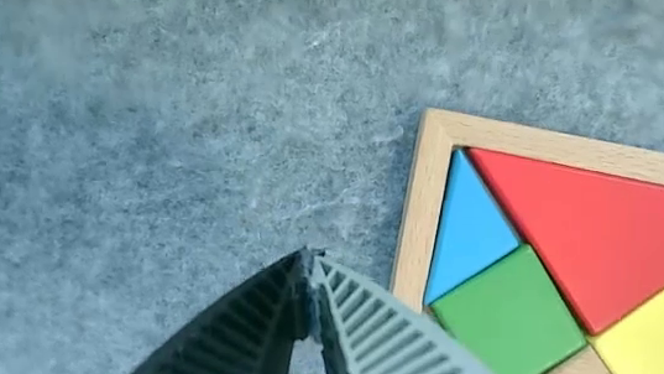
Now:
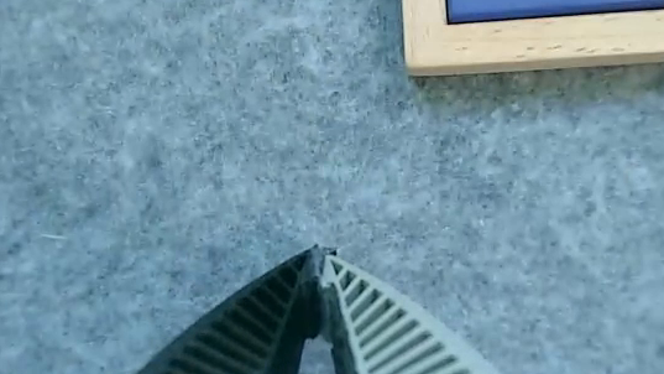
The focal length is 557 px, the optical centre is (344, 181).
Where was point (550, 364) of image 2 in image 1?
out of view
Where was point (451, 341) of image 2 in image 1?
on the gripper
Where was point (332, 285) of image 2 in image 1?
on the gripper
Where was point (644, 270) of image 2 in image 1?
out of view
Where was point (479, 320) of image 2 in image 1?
out of view
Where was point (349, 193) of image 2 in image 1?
out of view
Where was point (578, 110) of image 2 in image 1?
out of view
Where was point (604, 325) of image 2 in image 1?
out of view
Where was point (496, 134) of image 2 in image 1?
out of view
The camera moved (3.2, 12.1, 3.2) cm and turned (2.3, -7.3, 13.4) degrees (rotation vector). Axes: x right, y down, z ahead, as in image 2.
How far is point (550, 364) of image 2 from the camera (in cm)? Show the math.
Same point in image 1: out of view, so can't triangulate
Depth by eye ≈ 12.6 cm
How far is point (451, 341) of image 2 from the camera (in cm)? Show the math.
Same point in image 1: it moves with the camera, so can't triangulate
Depth by eye ≈ 9.6 cm
